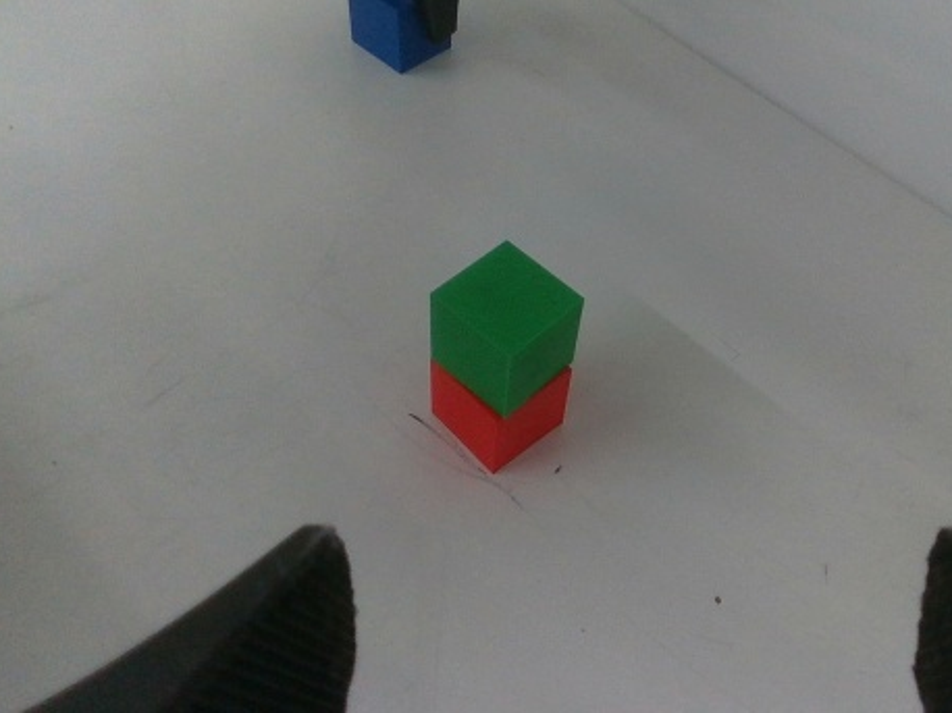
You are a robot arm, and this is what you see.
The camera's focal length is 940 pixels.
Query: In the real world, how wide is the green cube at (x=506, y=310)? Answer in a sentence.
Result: The green cube at (x=506, y=310) has a width of 0.068 metres.
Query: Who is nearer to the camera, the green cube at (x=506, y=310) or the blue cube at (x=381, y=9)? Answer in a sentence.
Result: Of the green cube at (x=506, y=310) and the blue cube at (x=381, y=9), the camera is closer to the green cube.
